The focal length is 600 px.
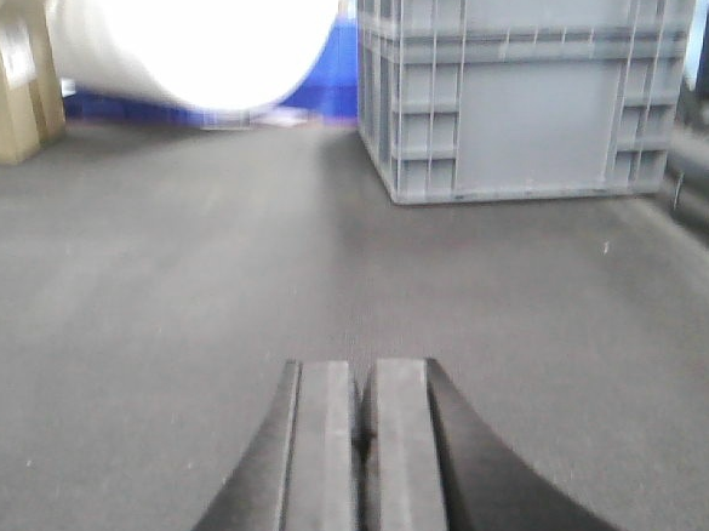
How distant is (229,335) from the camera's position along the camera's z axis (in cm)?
53.7

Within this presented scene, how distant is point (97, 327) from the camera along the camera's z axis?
0.55 m

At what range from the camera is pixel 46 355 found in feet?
1.67

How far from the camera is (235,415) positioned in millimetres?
435

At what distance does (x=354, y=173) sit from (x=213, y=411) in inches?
24.72

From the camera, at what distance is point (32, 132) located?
1.15 meters

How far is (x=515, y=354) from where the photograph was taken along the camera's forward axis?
0.50m

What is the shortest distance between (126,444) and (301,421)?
359 millimetres

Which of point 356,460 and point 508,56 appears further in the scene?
point 508,56

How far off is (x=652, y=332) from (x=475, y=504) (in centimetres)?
52.2

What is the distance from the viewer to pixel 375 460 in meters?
0.09

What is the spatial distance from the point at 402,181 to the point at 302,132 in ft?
1.75

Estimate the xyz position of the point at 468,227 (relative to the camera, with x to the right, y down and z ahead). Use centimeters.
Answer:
(14.6, -4.9, 77.1)

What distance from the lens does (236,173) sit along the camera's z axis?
1012 mm

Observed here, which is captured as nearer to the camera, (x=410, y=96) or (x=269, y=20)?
(x=410, y=96)

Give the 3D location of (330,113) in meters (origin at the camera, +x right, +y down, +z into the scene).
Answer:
(-0.069, -0.430, 1.674)

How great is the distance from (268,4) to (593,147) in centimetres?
78.4

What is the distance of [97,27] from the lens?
3.741 feet

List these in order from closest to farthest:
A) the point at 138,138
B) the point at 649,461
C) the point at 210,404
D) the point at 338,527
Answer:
the point at 338,527
the point at 649,461
the point at 210,404
the point at 138,138

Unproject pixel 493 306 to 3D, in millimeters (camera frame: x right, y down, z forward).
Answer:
(134, 39, 580)

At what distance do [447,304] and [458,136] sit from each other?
318 mm

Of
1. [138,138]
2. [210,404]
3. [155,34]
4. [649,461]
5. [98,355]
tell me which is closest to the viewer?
[649,461]

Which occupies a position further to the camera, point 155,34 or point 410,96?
point 155,34
